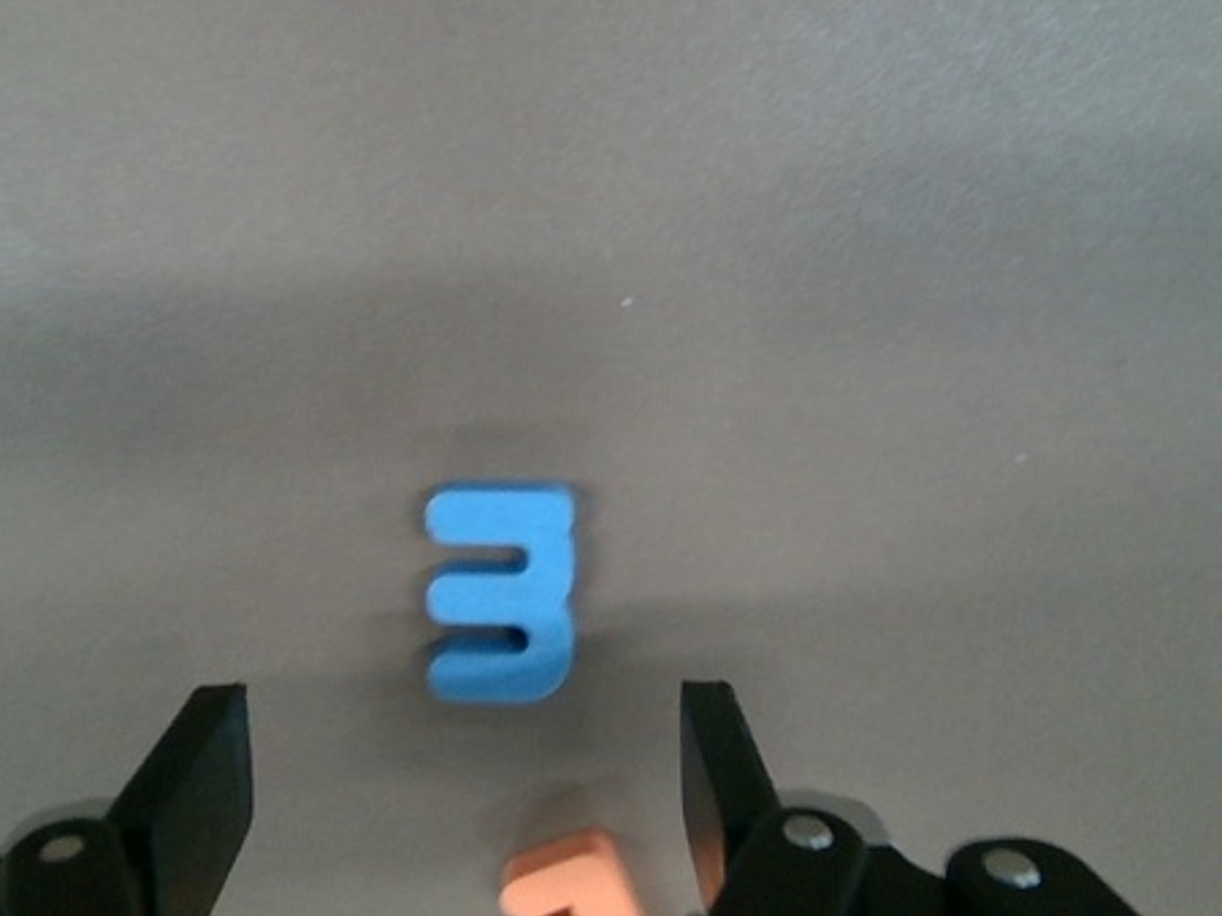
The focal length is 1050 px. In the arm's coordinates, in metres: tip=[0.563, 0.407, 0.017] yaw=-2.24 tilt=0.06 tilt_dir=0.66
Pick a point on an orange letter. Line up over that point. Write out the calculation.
Orange letter: at (578, 906)
Going straight down, the gripper lands at: (471, 690)
Offset right in the picture ≈ 0.018 m
Offset up in the picture ≈ -0.038 m
Picture right, in the arm's axes = (cos(yaw), sin(yaw)) = (cos(-2.24), sin(-2.24)) = (-0.620, -0.784)
Picture up, in the arm's axes = (-sin(yaw), cos(yaw)) = (0.784, -0.620)
Move = offset right · picture right + offset up · picture up = 0.018 · (-0.620, -0.784) + (-0.038) · (0.784, -0.620) = (-0.041, 0.009) m
Goal = tip + move = (0.563, 0.407) + (-0.041, 0.009) = (0.522, 0.416) m
Distance to move = √((-0.041)² + 0.009²) = 0.042 m
Lined up before moving (within 0.02 m)? 0.042 ≥ 0.02, so no
